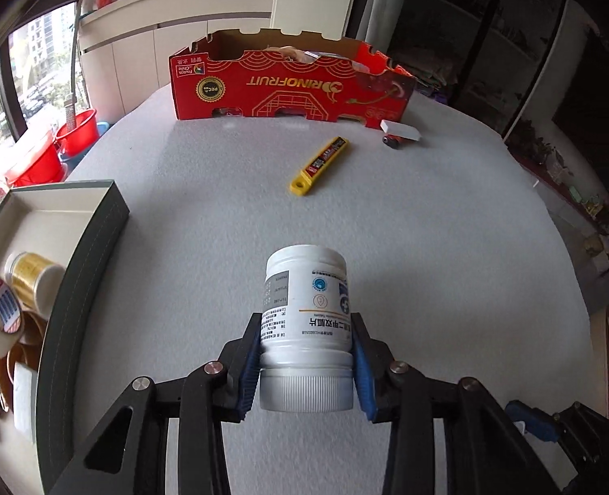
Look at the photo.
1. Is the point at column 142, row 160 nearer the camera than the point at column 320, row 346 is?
No
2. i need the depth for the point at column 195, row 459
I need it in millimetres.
Approximately 39 mm
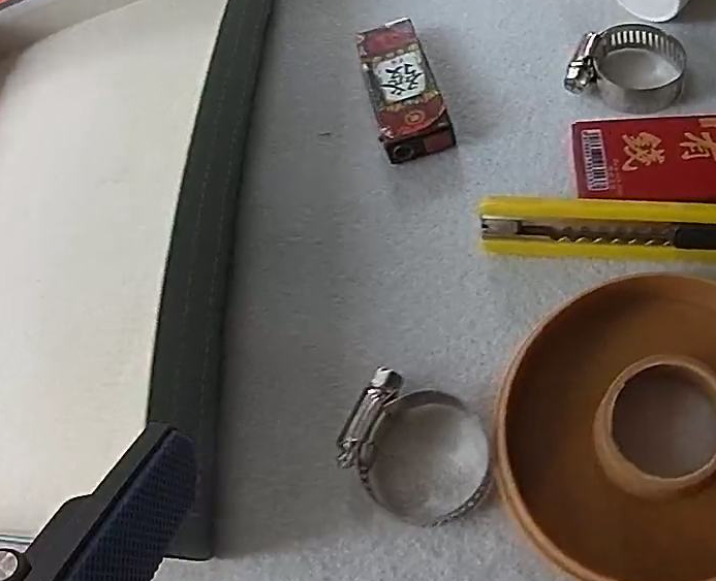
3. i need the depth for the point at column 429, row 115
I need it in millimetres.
Approximately 205 mm
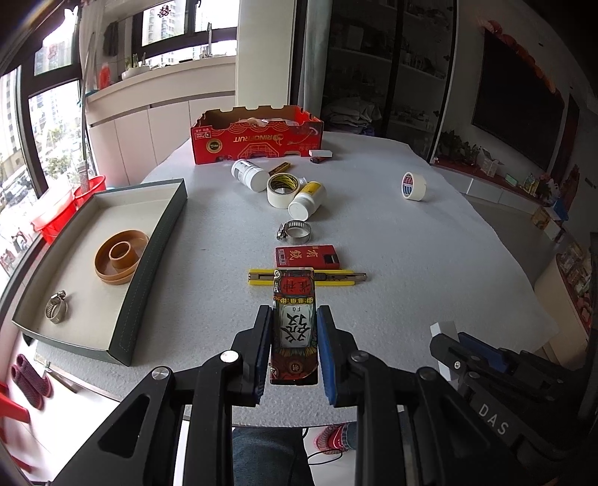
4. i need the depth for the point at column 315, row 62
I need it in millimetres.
Approximately 742 mm
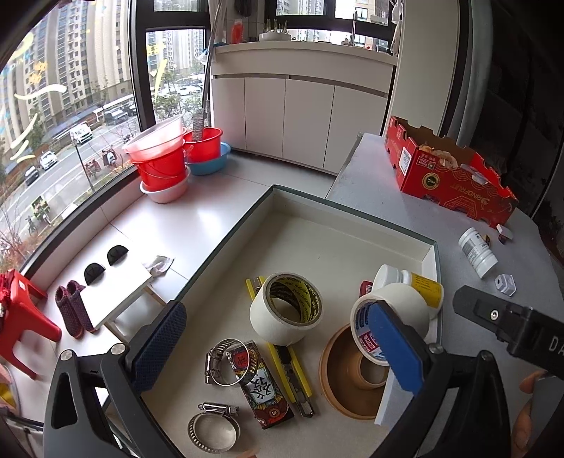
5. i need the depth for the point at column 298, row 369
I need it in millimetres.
Approximately 136 mm
